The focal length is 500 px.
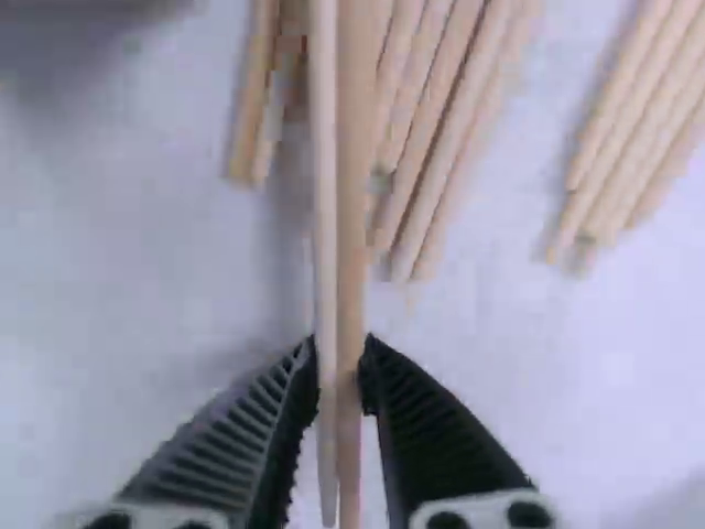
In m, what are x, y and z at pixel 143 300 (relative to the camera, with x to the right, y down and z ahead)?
(-0.058, 0.009, 0.139)

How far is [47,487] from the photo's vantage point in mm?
168

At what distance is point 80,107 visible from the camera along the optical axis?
0.12 meters

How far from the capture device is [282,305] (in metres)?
0.14

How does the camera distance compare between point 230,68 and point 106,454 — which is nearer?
point 230,68

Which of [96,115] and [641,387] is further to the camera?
[641,387]

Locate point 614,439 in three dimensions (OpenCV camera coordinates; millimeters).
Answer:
(88, 58, 168)

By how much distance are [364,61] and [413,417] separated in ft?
0.24

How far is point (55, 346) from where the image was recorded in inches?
5.69

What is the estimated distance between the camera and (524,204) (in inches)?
5.17

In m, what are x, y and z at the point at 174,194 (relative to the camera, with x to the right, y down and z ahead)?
(-0.045, -0.018, 0.127)

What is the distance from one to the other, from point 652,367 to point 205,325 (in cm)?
13.8

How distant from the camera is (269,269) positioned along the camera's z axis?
0.449ft

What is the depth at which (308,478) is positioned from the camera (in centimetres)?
16.8

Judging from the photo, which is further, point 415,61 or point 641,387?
point 641,387

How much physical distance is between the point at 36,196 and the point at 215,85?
0.05 metres

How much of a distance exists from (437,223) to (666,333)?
0.267 feet

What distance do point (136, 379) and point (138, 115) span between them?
0.08 meters

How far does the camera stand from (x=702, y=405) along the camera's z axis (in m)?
0.16

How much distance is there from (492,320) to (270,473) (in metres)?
0.08

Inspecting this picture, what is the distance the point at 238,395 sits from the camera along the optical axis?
0.10 m
